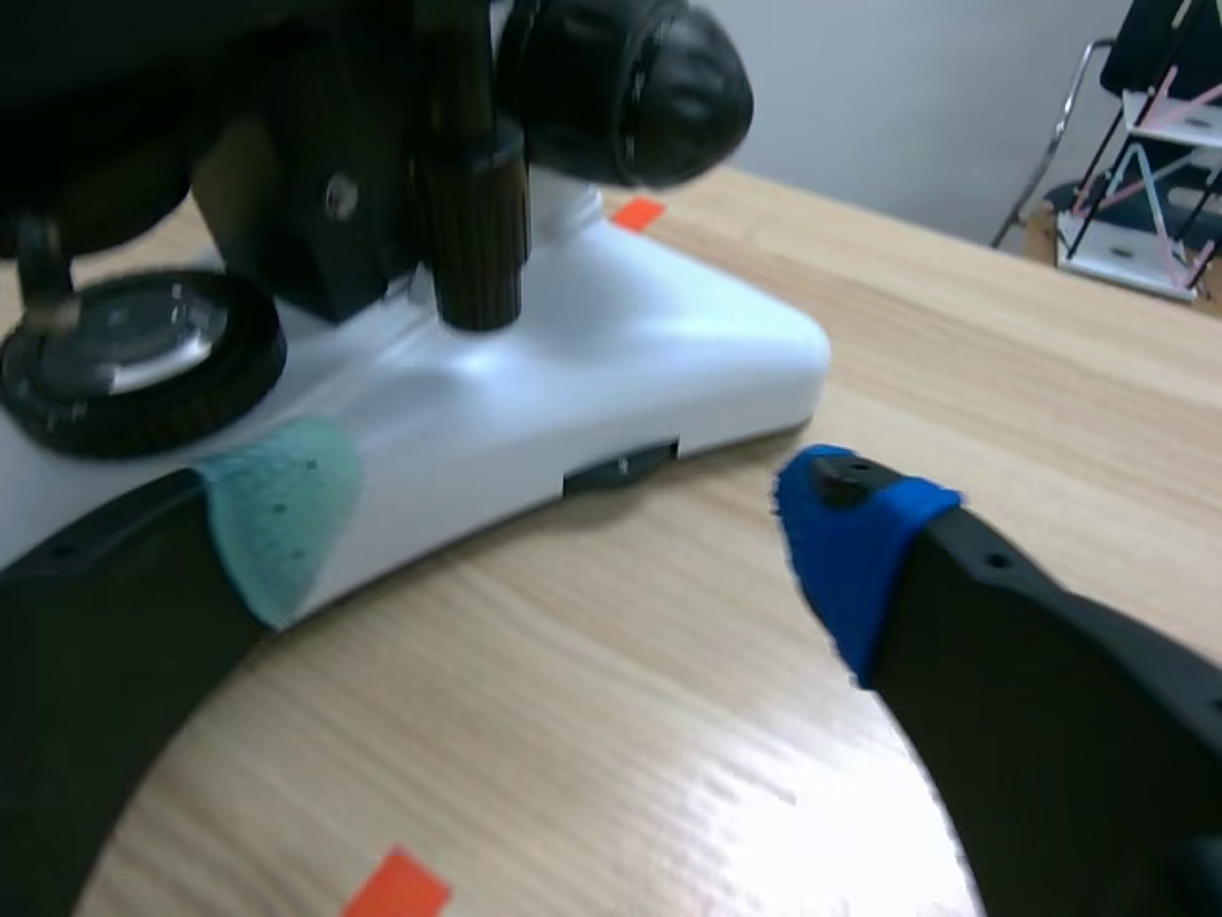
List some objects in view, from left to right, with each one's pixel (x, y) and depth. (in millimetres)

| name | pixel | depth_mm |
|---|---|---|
| white and black microscope | [319, 298] | 203 |
| orange tape piece | [636, 214] | 405 |
| white metal rack | [1156, 260] | 912 |

